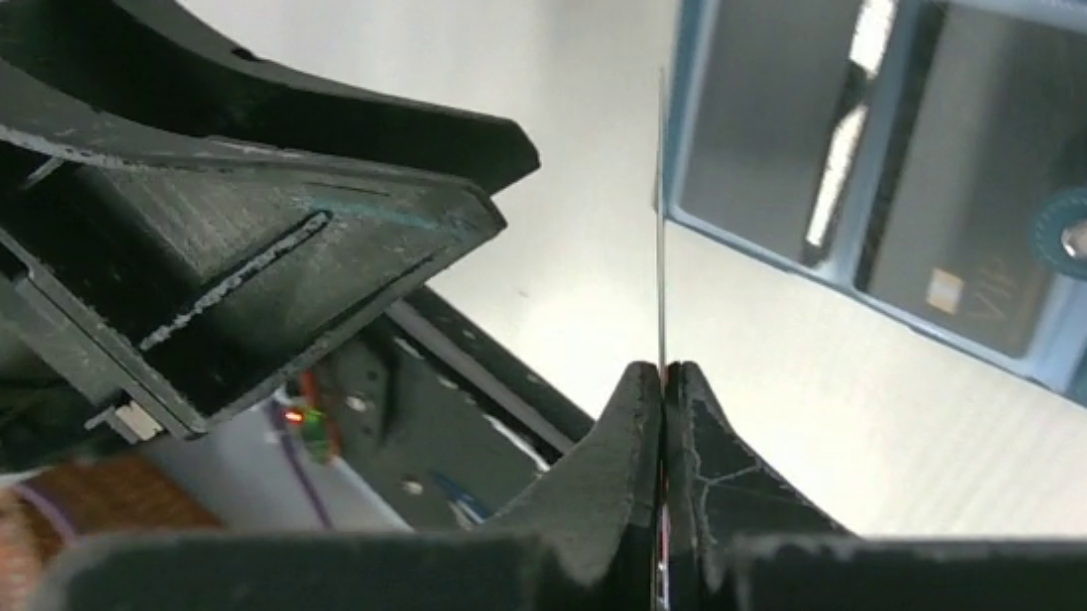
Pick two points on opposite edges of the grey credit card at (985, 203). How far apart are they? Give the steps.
Actual size ~ 8.4 cm
Opposite edges: (955, 333), (1029, 22)
Size in pixels = sqrt((1029 - 955)**2 + (333 - 22)**2) = 320 px
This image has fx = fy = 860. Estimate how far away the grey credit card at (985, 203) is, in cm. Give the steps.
Distance from the camera = focal length * actual size / size in pixels = 860 * 8.4 / 320 = 22.6 cm
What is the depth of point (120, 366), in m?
0.181
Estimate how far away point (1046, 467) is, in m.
0.248
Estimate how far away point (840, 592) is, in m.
0.033
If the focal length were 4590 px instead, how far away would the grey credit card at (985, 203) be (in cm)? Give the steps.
Distance from the camera = focal length * actual size / size in pixels = 4590 * 8.4 / 320 = 120.5 cm
